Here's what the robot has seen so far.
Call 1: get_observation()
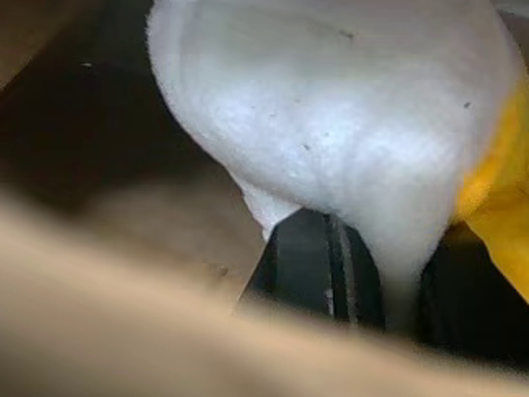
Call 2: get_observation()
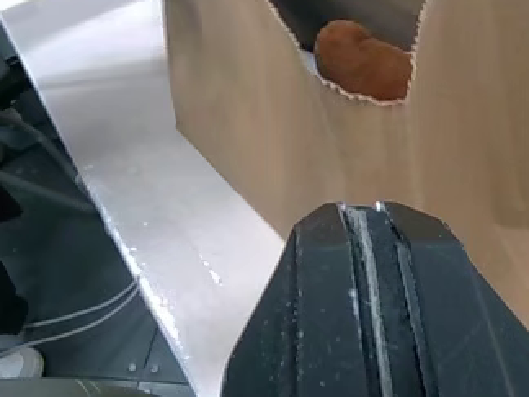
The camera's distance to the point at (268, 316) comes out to 3 inches.
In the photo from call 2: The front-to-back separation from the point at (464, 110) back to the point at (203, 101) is 5 inches.
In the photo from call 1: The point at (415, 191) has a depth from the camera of 3 inches.
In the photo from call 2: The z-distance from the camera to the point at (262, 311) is 3 inches.
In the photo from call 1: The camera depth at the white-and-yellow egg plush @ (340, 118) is 3 inches.
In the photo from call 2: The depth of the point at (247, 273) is 10 inches.
